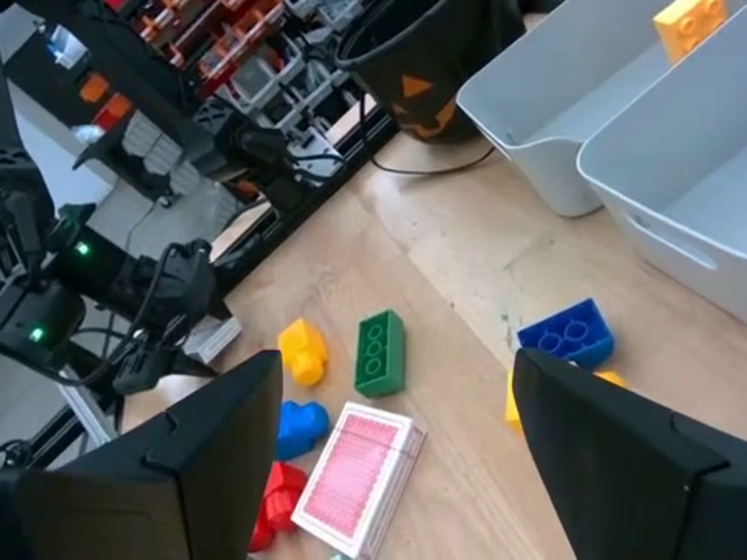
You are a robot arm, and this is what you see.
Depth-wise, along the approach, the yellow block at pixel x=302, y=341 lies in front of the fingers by 29.9 cm.
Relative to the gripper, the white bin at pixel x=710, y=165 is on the right.
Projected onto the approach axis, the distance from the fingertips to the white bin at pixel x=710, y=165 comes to 21.8 cm.
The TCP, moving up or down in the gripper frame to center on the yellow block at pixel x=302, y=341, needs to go 14.6 cm down.
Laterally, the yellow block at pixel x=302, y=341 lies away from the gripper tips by 5.1 cm to the left.
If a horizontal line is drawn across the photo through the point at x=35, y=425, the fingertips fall above it.
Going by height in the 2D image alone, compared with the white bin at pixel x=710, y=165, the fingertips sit lower.
